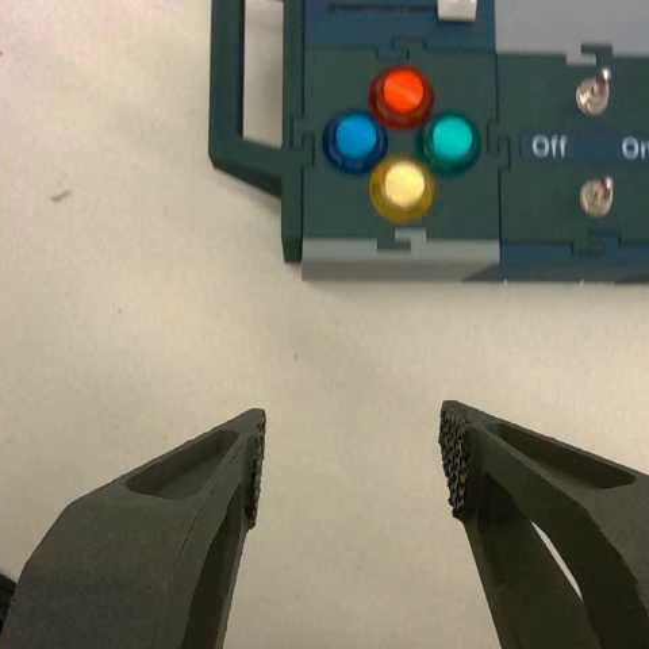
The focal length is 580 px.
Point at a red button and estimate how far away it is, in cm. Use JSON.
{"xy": [404, 92], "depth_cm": 28.2}
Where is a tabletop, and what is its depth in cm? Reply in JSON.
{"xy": [158, 340], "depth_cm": 36.4}
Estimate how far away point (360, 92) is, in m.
0.29
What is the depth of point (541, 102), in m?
0.29
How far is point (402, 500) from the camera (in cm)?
36.2
